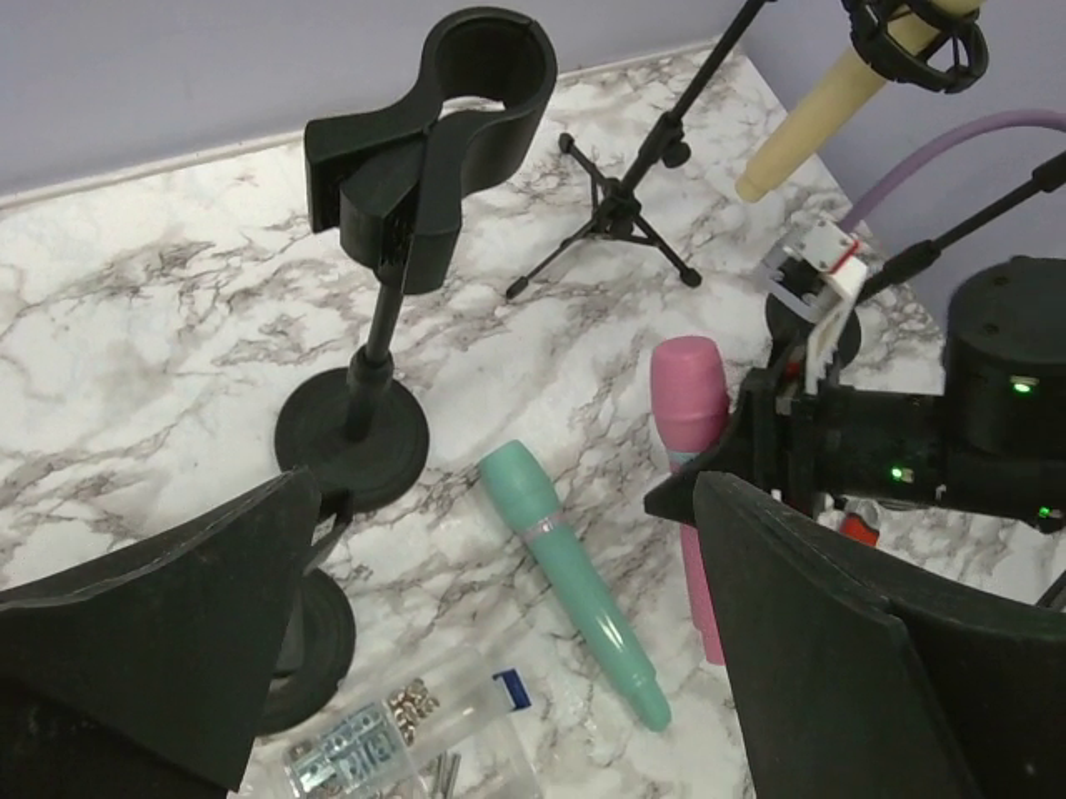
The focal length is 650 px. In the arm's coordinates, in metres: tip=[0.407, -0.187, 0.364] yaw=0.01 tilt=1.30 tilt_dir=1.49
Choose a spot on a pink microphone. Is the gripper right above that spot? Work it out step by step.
Pink microphone: at (690, 395)
Where the gripper would land: (366, 625)
Gap right in the picture ≈ 0.148 m
Gap up in the picture ≈ 0.111 m
Picture right, in the arm's axes = (cos(yaw), sin(yaw)) = (cos(0.01), sin(0.01)) = (1.000, 0.010)
Picture up, in the arm's axes = (-sin(yaw), cos(yaw)) = (-0.010, 1.000)
Move = gap right × picture right + gap up × picture up = 0.148 × (1.000, 0.010) + 0.111 × (-0.010, 1.000) = (0.147, 0.112) m
Target = tip + move = (0.407, -0.187) + (0.147, 0.112) = (0.554, -0.075) m
Length of the move = √(0.147² + 0.112²) = 0.185 m
Lined up (within 0.02 m)? 0.185 ≥ 0.02, so no
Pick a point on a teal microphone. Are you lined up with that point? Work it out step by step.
Teal microphone: at (520, 490)
Where the gripper would land: (366, 625)
Gap right in the picture ≈ 0.095 m
Gap up in the picture ≈ 0.092 m
Picture right, in the arm's axes = (cos(yaw), sin(yaw)) = (cos(0.01), sin(0.01)) = (1.000, 0.010)
Picture up, in the arm's axes = (-sin(yaw), cos(yaw)) = (-0.010, 1.000)
Move = gap right × picture right + gap up × picture up = 0.095 × (1.000, 0.010) + 0.092 × (-0.010, 1.000) = (0.094, 0.093) m
Target = tip + move = (0.407, -0.187) + (0.094, 0.093) = (0.501, -0.094) m
Length of the move = √(0.094² + 0.093²) = 0.132 m
Lined up (within 0.02 m)? 0.132 ≥ 0.02, so no
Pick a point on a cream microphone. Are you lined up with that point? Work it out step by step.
Cream microphone: at (850, 84)
Where the gripper would land: (366, 625)
Gap right in the picture ≈ 0.241 m
Gap up in the picture ≈ 0.309 m
Picture right, in the arm's axes = (cos(yaw), sin(yaw)) = (cos(0.01), sin(0.01)) = (1.000, 0.010)
Picture up, in the arm's axes = (-sin(yaw), cos(yaw)) = (-0.010, 1.000)
Move = gap right × picture right + gap up × picture up = 0.241 × (1.000, 0.010) + 0.309 × (-0.010, 1.000) = (0.238, 0.311) m
Target = tip + move = (0.407, -0.187) + (0.238, 0.311) = (0.645, 0.124) m
Length of the move = √(0.238² + 0.311²) = 0.392 m
Lined up (within 0.02 m)? 0.392 ≥ 0.02, so no
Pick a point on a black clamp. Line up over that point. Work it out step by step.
Black clamp: at (886, 57)
Where the gripper would land: (366, 625)
Gap right in the picture ≈ 0.228 m
Gap up in the picture ≈ 0.284 m
Picture right, in the arm's axes = (cos(yaw), sin(yaw)) = (cos(0.01), sin(0.01)) = (1.000, 0.010)
Picture up, in the arm's axes = (-sin(yaw), cos(yaw)) = (-0.010, 1.000)
Move = gap right × picture right + gap up × picture up = 0.228 × (1.000, 0.010) + 0.284 × (-0.010, 1.000) = (0.225, 0.286) m
Target = tip + move = (0.407, -0.187) + (0.225, 0.286) = (0.632, 0.099) m
Length of the move = √(0.225² + 0.286²) = 0.364 m
Already lined up (within 0.02 m)? 0.364 ≥ 0.02, so no
